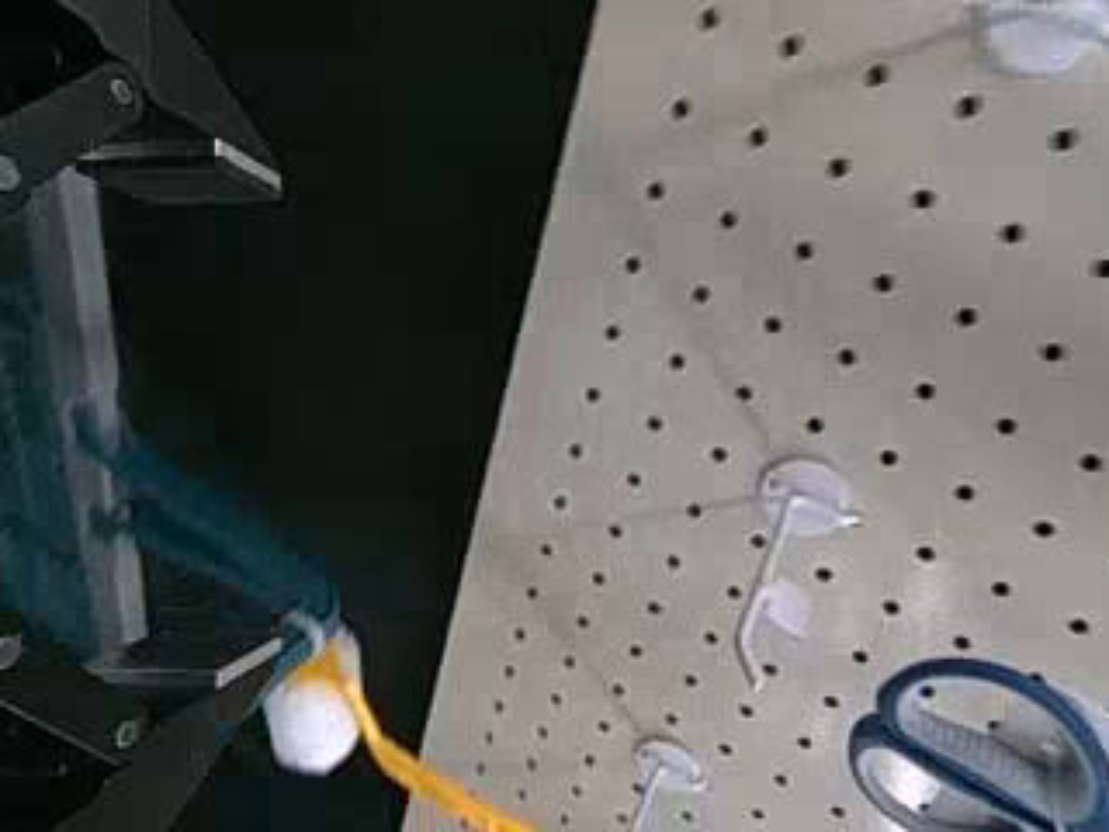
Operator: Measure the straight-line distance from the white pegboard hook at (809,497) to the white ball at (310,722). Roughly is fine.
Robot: ~25 cm
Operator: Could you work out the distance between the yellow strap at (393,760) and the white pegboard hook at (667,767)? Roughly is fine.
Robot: ~13 cm
